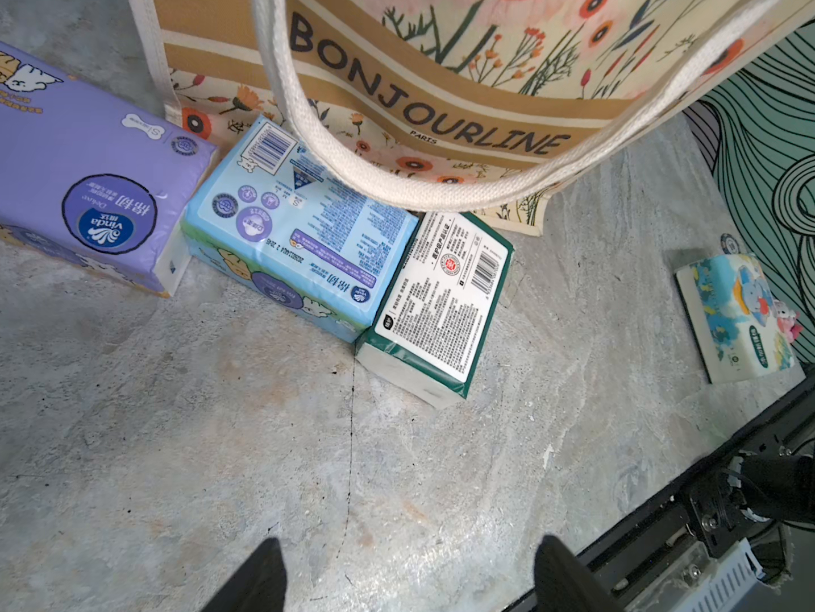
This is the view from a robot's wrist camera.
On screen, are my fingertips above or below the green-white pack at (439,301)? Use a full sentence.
The fingertips appear below the green-white pack at (439,301) in the image.
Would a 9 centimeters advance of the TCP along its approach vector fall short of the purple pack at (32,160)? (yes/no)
yes
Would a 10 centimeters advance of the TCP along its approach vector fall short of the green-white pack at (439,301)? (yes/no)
yes
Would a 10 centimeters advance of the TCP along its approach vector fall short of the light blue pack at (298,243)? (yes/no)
yes
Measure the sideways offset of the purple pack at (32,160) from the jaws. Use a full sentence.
The side offset from the fingertips to the purple pack at (32,160) works out to 8.5 inches to the left.
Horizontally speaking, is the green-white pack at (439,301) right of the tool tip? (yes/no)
yes
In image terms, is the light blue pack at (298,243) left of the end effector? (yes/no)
yes
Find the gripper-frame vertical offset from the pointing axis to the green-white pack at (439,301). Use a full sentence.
The gripper's vertical error to the green-white pack at (439,301), expressed in its own frame, is 1.0 inches down.
